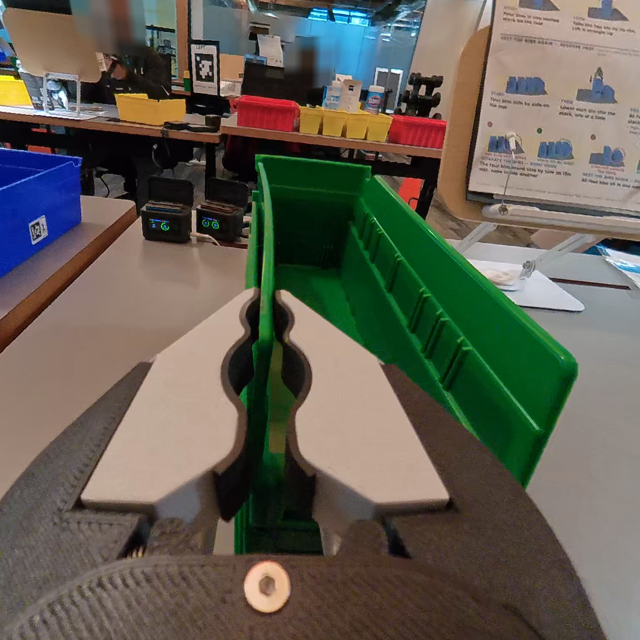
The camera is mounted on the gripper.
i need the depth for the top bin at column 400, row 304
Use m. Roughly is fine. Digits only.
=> 0.24
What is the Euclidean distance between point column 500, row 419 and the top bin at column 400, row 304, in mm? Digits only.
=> 102
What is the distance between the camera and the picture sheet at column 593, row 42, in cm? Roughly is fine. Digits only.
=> 53
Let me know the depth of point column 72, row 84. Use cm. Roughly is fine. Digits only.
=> 165
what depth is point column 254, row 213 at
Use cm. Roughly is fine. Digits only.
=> 25
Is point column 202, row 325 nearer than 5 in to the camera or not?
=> yes
